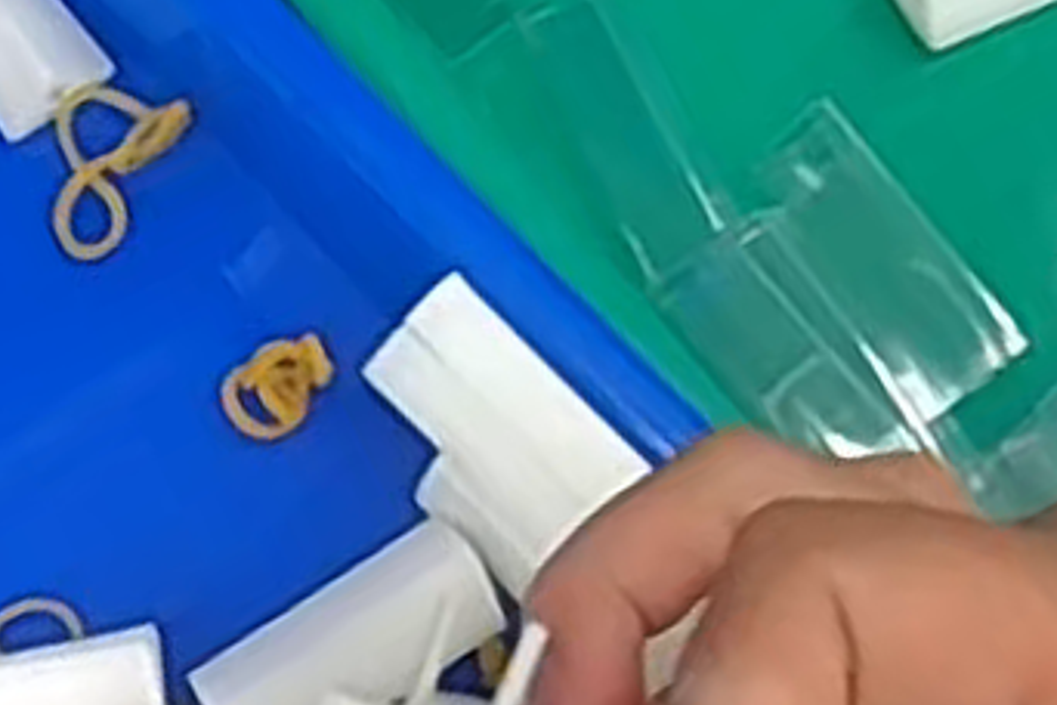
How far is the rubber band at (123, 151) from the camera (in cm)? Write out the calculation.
Edges: (176, 98), (76, 264)
Real size ≈ 3.2 cm
Size in the image = √((176 − 76)² + (264 − 98)²) = 194 px
Focal length ≈ 2020 px
Depth = focal length × real size / size in the image = 2020 × 3.2 / 194 = 33.3 cm
